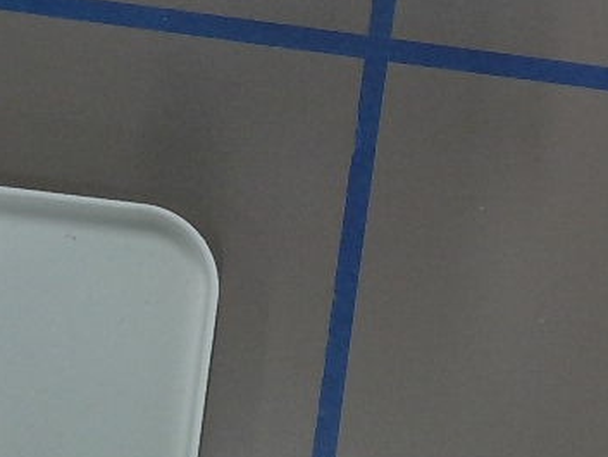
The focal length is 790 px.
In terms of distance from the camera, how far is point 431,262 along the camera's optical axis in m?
0.35

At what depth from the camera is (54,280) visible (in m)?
0.34

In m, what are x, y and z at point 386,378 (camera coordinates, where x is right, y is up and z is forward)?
(0.036, -0.065, 0.347)

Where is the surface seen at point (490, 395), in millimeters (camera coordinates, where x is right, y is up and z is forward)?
(81, -73, 348)

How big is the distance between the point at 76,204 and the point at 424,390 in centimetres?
17.0

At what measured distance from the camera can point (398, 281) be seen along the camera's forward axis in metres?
0.35

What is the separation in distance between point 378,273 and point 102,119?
137 mm

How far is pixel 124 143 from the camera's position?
0.34 meters

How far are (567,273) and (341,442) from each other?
0.12 metres

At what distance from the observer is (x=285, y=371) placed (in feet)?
1.13

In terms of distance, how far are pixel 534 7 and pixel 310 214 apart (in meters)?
0.13

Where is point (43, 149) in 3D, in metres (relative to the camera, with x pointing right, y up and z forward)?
(-0.112, 0.034, 0.341)

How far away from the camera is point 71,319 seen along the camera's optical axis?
1.115ft

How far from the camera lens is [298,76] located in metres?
0.34

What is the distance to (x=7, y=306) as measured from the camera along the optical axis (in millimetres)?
339

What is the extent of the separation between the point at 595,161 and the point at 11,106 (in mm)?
255

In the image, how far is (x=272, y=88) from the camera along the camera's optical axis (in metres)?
0.34

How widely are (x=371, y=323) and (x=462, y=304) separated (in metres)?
0.04
